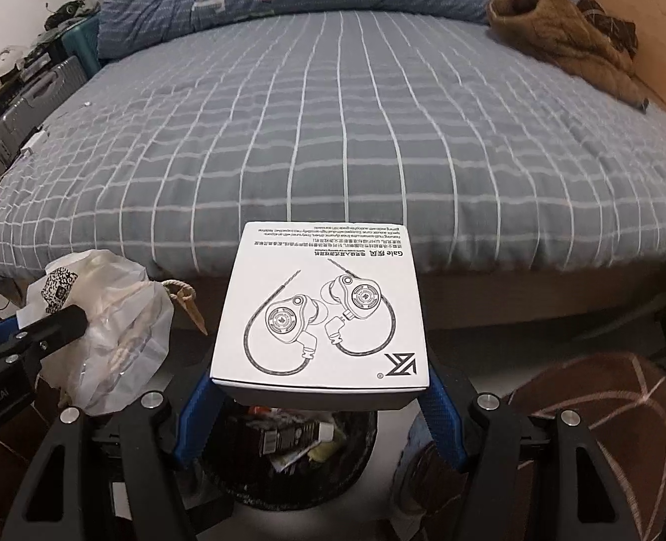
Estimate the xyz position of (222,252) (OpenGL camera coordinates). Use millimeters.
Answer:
(-102, 16, -271)

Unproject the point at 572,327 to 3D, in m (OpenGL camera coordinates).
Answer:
(0.665, -0.162, -0.650)

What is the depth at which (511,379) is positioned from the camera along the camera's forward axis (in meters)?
0.611

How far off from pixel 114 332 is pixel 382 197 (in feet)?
0.728

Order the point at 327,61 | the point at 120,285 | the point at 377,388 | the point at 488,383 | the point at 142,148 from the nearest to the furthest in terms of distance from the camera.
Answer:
1. the point at 377,388
2. the point at 120,285
3. the point at 142,148
4. the point at 327,61
5. the point at 488,383

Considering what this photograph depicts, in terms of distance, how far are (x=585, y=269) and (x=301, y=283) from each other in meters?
0.344

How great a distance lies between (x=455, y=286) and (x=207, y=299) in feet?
1.036

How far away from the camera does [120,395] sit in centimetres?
12.7

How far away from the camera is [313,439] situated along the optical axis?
0.532 m

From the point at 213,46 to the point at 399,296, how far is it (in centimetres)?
85.7

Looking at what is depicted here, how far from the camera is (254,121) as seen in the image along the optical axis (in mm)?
332

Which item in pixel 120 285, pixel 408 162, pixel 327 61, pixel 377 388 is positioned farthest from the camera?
pixel 327 61

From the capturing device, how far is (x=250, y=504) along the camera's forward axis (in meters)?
0.329

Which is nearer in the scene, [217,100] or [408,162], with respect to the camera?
[408,162]

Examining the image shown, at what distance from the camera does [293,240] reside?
12.1cm

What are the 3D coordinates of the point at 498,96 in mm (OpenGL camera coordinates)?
(252, 261, -360)

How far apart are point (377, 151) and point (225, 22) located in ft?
3.199

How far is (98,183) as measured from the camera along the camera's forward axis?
294 mm

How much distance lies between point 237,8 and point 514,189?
1031 mm

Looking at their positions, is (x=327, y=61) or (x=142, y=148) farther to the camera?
(x=327, y=61)

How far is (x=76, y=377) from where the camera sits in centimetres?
11.9

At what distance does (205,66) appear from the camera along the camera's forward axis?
1.601 ft

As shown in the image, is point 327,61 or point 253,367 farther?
point 327,61
